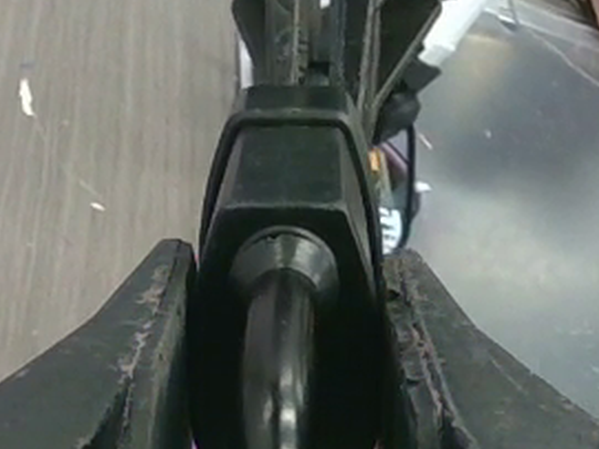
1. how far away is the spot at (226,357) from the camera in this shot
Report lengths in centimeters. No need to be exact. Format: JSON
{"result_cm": 12}
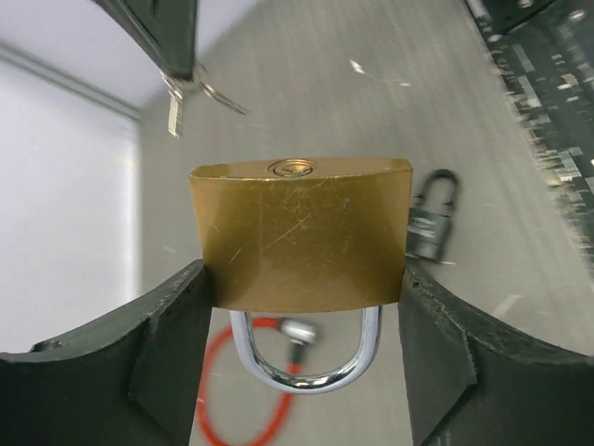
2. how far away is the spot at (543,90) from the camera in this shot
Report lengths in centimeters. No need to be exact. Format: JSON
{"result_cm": 40}
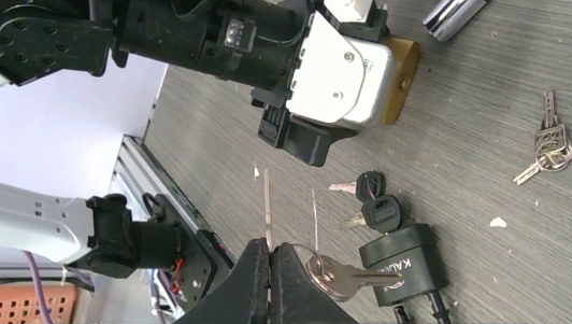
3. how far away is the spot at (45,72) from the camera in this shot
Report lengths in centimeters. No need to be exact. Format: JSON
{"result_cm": 27}
